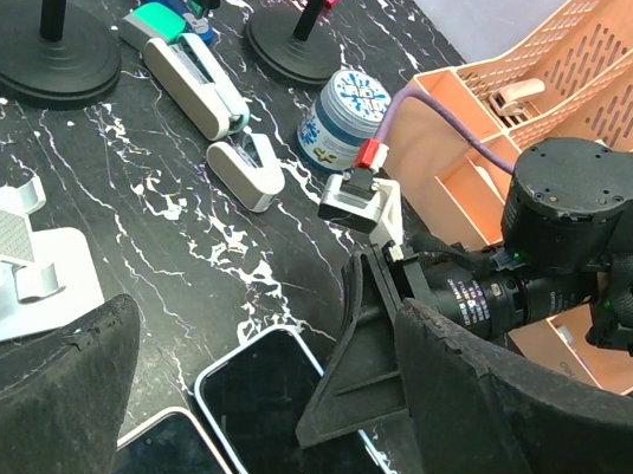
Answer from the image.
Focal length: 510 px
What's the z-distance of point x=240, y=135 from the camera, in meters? 0.448 meters
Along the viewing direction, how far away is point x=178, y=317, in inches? 13.4 inches
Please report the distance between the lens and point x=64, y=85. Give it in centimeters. 37.2 centimeters
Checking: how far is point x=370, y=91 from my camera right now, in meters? 0.460 meters
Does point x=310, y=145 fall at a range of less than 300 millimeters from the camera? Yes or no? no
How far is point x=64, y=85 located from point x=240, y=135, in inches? 5.8 inches
